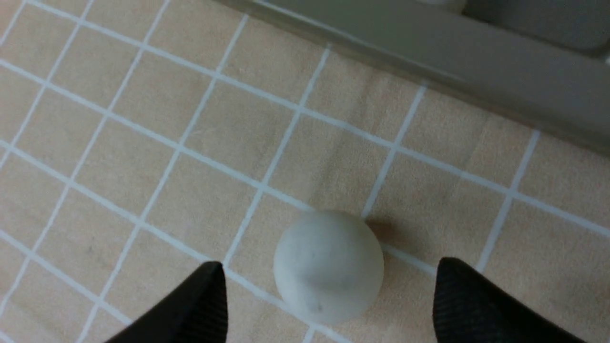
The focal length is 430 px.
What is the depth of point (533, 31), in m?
0.177
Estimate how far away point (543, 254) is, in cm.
16.1
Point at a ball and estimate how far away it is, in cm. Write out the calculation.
Location: (329, 255)
Edges: (323, 323), (334, 211)
Size in pixels = √((334 - 323)² + (323 - 211)²) = 113 px
True size ≈ 3.8 cm
Depth = focal length × true size / size in pixels = 430 × 3.8 / 113 = 14.5 cm
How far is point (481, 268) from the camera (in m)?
0.165
